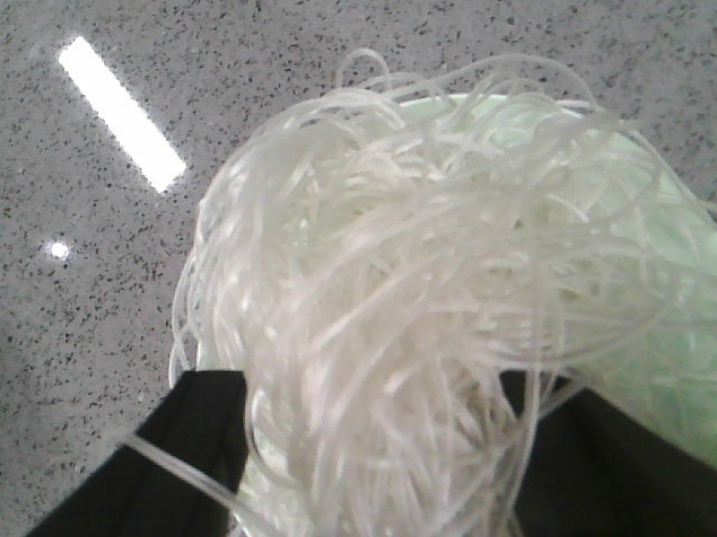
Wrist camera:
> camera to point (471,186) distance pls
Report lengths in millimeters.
153
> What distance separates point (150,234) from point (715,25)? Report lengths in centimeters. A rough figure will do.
24
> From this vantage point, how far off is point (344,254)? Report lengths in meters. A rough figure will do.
0.14
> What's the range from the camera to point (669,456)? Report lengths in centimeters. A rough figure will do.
7
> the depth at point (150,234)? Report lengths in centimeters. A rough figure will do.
25
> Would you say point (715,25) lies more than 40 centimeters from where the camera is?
No
